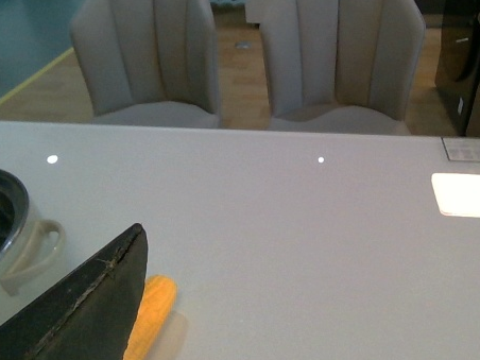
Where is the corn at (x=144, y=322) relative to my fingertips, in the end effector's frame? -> left: 15.0 centimetres, down: 29.4 centimetres, forward: 20.1 centimetres
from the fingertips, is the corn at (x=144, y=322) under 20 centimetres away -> no
